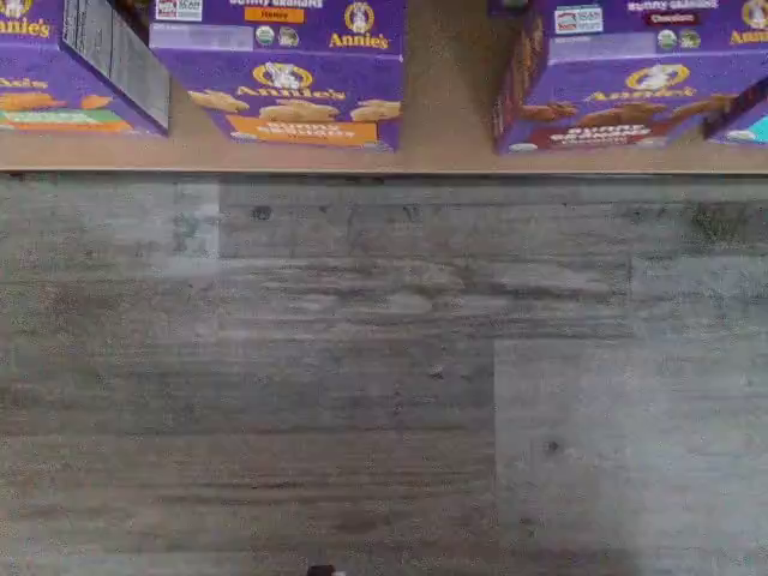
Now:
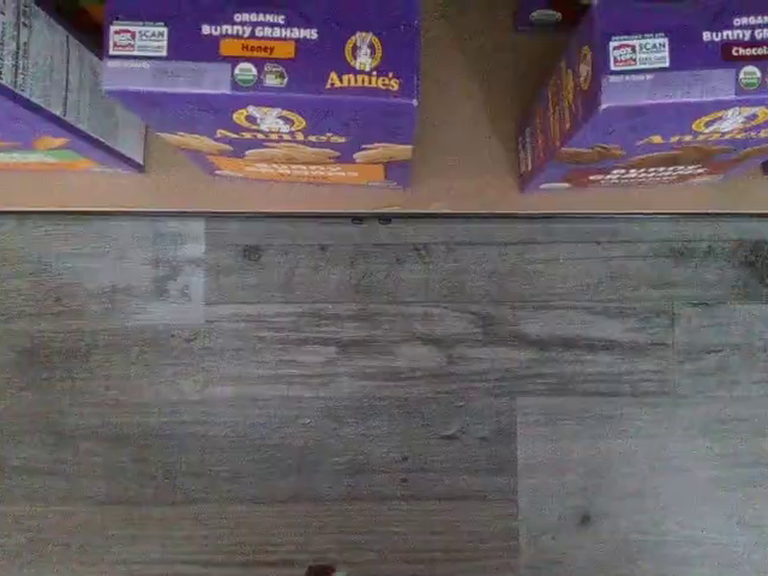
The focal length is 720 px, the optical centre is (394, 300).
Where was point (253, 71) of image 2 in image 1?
[271, 33]
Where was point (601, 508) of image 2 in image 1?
[568, 437]
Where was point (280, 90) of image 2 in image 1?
[292, 48]
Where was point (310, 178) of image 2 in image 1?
[313, 138]
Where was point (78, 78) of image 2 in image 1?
[120, 48]
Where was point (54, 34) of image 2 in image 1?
[104, 7]
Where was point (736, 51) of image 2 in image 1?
[655, 18]
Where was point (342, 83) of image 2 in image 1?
[342, 42]
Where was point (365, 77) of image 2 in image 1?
[360, 38]
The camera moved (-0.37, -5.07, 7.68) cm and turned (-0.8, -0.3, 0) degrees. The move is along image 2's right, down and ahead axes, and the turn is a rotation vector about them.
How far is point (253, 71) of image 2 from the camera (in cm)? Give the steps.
Match in image 1: (271, 33)
Lens distortion: small
With the camera's turn undone = (271, 33) rotated by (0.8, 0.3, 0) degrees = (274, 22)
Parallax in y = 22 - 71 = -49 px
Pixels from centre = 22 - 300 = -278 px
Depth = (focal length × move down - pixels from centre × move ahead) / parallax = (720 × (-5.07) - (-278) × 7.68) / (-49) = (-3650.4 - (-2135.04)) / (-49) = -1515.36 / (-49) = 30.9 cm
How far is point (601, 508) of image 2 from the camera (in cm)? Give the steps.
Match in image 1: (568, 437)
Lens distortion: small
With the camera's turn undone = (568, 437) rotated by (0.8, 0.3, 0) degrees = (572, 427)
Parallax in y = 427 - 508 = -81 px
Pixels from centre = 427 - 300 = 127 px
Depth = (focal length × move down - pixels from centre × move ahead) / parallax = (720 × (-5.07) - 127 × 7.68) / (-81) = (-3650.4 - 975.36) / (-81) = -4625.76 / (-81) = 57.1 cm
